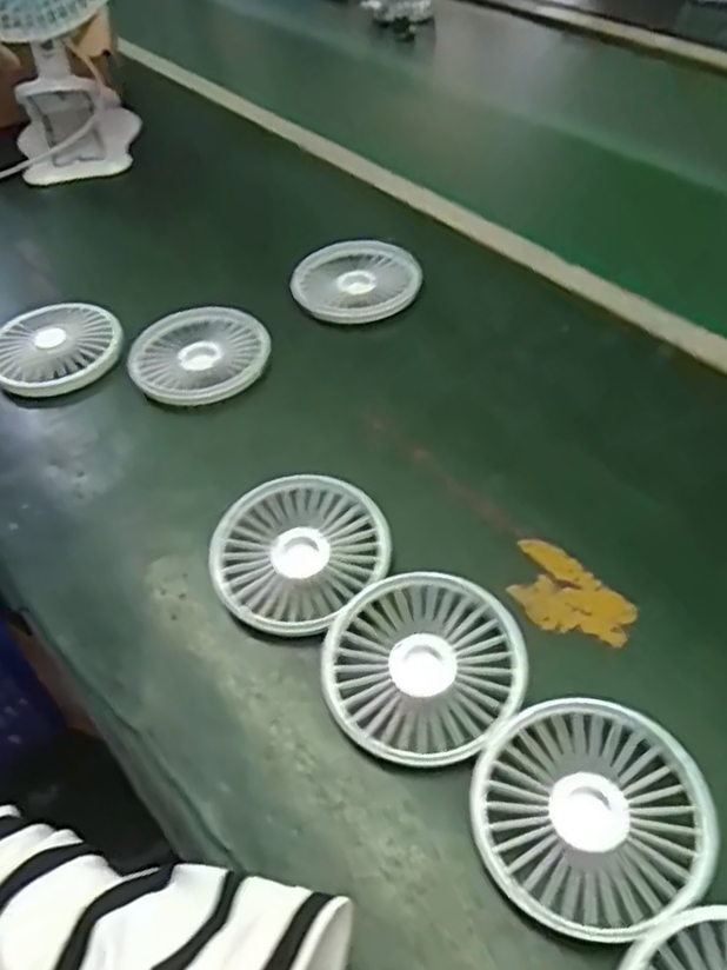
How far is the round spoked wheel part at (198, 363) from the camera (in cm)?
50.6
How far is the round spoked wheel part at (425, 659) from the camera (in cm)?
34.9
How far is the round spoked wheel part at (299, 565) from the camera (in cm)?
39.4
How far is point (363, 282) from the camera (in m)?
0.54
